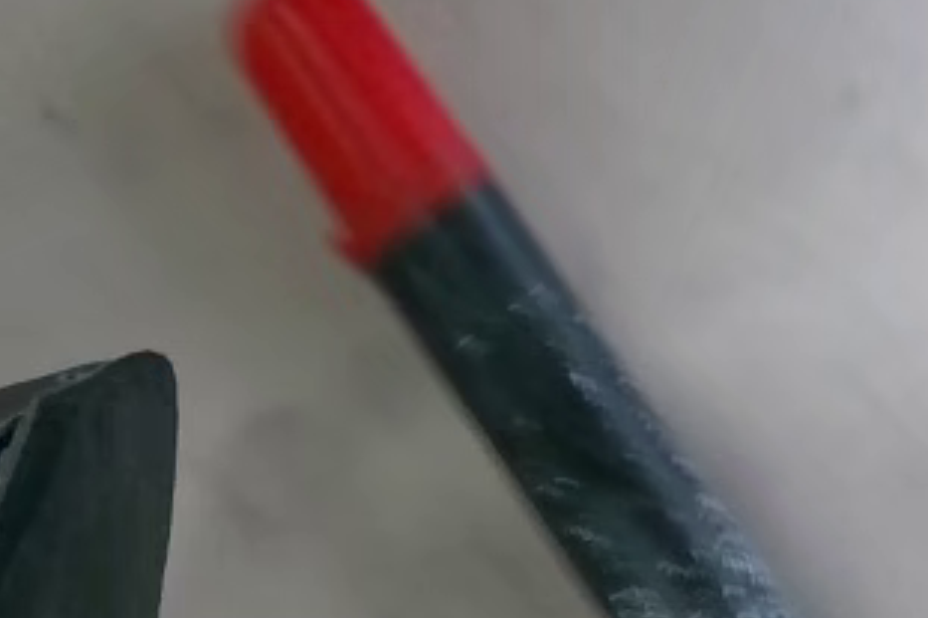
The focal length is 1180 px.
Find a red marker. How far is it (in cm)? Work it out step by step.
Pixel: (562, 446)
Edges: (517, 486), (642, 399)
Apparent size = sqrt((642 - 517)^2 + (486 - 399)^2) = 152 px
Actual size ≈ 1.6 cm
Depth = focal length * actual size / apparent size = 1180 * 1.6 / 152 = 12.4 cm
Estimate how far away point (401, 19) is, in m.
0.13
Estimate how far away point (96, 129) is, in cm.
12.1
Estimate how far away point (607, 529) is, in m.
0.12
